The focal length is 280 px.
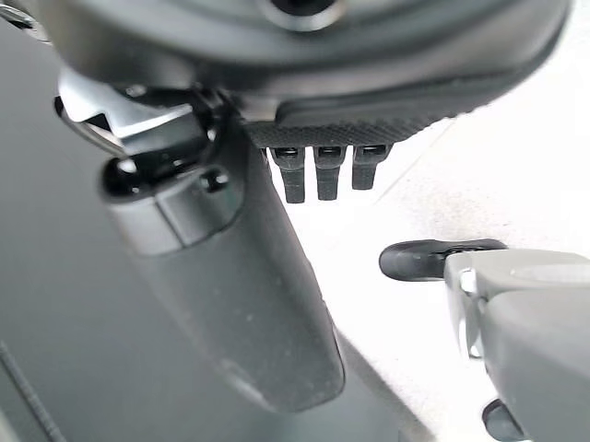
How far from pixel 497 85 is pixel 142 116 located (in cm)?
7.8

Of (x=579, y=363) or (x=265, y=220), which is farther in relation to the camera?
(x=579, y=363)

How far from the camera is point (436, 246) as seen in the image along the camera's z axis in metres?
0.488

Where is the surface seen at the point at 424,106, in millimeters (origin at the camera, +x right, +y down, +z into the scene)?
(32, -30, 68)

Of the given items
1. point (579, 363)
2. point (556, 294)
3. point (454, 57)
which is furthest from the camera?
point (556, 294)

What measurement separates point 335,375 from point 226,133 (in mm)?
96

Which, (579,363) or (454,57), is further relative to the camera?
(579,363)

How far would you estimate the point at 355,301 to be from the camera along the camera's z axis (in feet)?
1.762

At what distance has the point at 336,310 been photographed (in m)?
0.547

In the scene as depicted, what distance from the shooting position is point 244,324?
0.247 feet

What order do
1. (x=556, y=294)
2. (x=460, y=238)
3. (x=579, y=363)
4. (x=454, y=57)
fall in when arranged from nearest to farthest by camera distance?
(x=454, y=57)
(x=579, y=363)
(x=556, y=294)
(x=460, y=238)

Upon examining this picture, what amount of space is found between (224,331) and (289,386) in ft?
0.119

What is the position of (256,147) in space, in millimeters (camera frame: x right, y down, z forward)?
(-10, -22, 73)

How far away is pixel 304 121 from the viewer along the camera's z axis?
73 mm

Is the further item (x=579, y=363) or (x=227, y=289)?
(x=579, y=363)

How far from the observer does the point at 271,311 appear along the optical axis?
0.260 feet

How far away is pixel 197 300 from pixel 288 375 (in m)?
0.043

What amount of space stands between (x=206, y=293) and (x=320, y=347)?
5.1 centimetres

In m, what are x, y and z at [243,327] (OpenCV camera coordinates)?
(-0.014, 0.027, 0.076)

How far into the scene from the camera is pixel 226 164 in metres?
0.063

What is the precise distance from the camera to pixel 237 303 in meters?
0.072

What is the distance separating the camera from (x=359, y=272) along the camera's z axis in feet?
1.748
